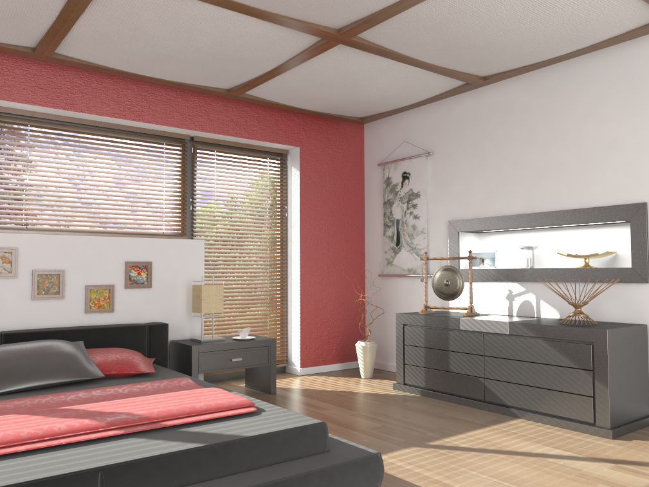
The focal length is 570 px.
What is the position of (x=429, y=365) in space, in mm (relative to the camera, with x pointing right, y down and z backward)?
(787, 913, -4283)

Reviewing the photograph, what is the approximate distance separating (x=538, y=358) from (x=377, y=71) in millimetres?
2204

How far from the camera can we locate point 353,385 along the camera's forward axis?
474cm

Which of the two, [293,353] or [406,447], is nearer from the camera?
[406,447]

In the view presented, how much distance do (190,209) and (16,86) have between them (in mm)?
1564

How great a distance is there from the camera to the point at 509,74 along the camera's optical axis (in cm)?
413

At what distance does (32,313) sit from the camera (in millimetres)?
3805

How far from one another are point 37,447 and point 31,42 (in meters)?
2.68

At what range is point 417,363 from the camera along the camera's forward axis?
4383 millimetres

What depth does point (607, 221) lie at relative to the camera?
12.6 ft

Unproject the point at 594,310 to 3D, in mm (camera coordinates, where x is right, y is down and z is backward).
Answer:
(1828, 453, -3862)

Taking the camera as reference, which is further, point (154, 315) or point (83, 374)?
point (154, 315)

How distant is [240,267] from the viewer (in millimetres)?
5089

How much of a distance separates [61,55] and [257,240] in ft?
7.18

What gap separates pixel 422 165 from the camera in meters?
5.13

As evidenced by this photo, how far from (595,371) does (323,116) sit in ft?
10.3

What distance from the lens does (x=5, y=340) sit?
3.54 metres

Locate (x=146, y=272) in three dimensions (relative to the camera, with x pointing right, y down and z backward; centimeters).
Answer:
(-134, 22, -428)

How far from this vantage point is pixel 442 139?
16.3 feet

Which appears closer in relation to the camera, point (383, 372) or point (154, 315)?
point (154, 315)

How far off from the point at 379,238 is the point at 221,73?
7.56ft

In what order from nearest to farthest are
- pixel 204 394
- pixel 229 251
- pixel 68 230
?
pixel 204 394, pixel 68 230, pixel 229 251

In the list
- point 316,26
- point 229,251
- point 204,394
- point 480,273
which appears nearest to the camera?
point 204,394
